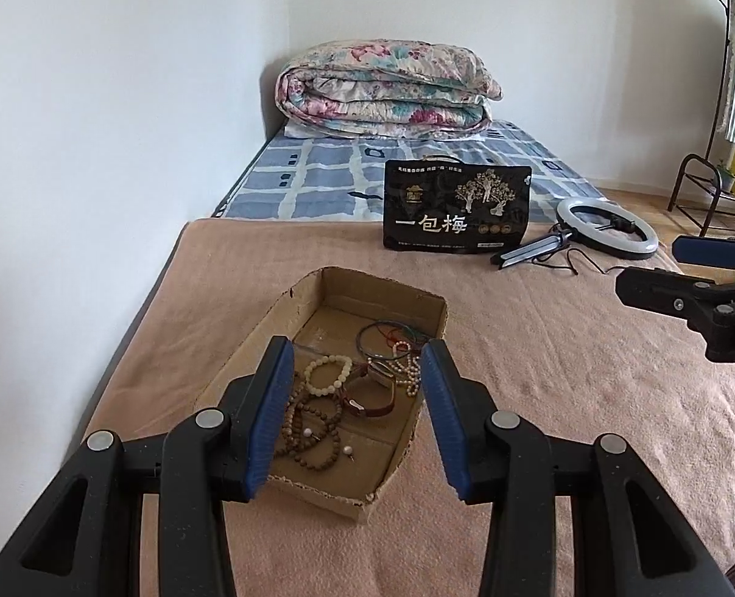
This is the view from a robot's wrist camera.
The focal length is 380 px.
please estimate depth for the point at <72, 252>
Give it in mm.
Looks like 314 mm.
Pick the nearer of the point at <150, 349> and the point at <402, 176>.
The point at <150, 349> is closer.
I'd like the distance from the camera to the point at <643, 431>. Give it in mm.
It's roughly 330 mm from the lens.
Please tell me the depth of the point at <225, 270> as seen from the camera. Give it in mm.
Its depth is about 543 mm.
